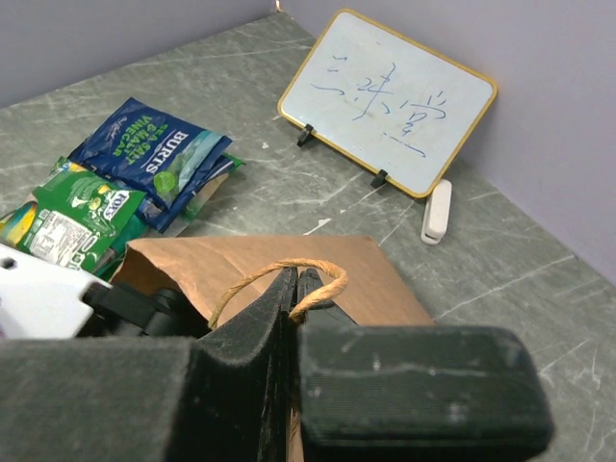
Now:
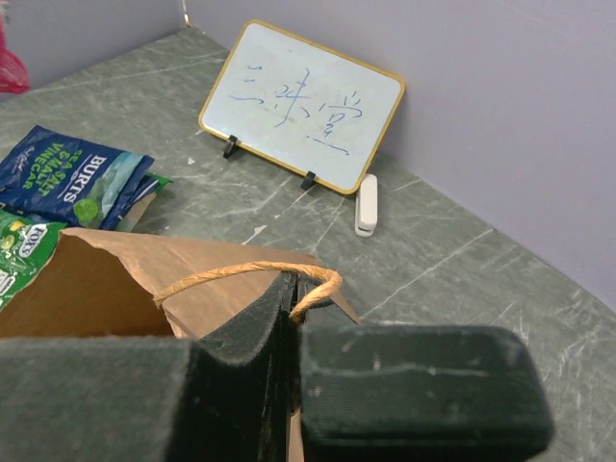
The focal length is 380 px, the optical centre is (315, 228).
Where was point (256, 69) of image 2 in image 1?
[341, 60]
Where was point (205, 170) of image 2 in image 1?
[278, 156]
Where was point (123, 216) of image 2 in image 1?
[197, 192]
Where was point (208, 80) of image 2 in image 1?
[291, 66]
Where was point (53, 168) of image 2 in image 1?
[140, 139]
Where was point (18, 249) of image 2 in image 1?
[103, 211]
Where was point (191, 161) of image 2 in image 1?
[265, 145]
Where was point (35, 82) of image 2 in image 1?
[133, 56]
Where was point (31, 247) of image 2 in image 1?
[113, 211]
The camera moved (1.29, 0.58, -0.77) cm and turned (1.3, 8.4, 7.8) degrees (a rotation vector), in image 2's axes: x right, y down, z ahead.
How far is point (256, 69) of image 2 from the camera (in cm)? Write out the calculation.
Match in image 1: (341, 60)
Lens distortion: small
Without the rotation = (341, 60) rotated by (-1.3, -8.4, -7.8) degrees = (263, 71)
Shift in x = 263 − 256 = 7 px, too small to triangulate
Depth ≈ 64.0 cm
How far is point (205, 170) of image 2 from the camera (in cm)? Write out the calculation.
Match in image 1: (278, 156)
Lens distortion: small
Without the rotation = (278, 156) rotated by (-1.3, -8.4, -7.8) degrees = (212, 173)
Shift in x = 212 − 205 = 7 px, too small to triangulate
Depth ≈ 62.9 cm
